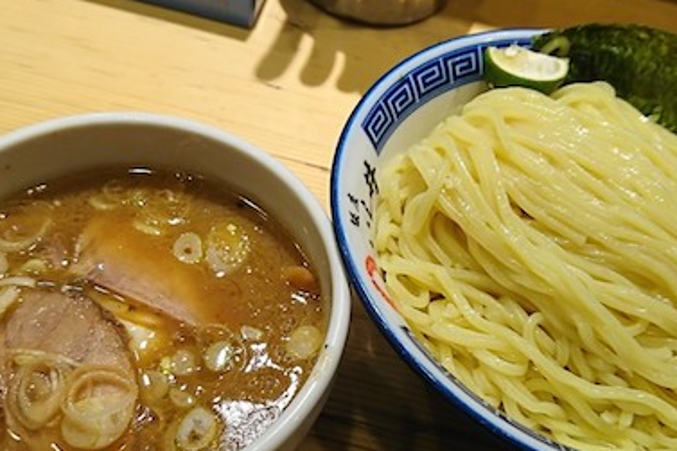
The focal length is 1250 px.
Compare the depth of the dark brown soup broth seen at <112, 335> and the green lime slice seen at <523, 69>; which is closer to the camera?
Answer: The dark brown soup broth is nearer.
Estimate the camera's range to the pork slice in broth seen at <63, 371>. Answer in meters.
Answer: The pork slice in broth seen at <63, 371> sits about 0.411 m away.
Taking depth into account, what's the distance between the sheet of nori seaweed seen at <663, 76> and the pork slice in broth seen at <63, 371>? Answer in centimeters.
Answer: approx 27.3 cm
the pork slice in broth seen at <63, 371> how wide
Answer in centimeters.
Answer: I'd put it at 4.6 cm.
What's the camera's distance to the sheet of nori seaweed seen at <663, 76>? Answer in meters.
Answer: Roughly 0.517 m from the viewpoint.
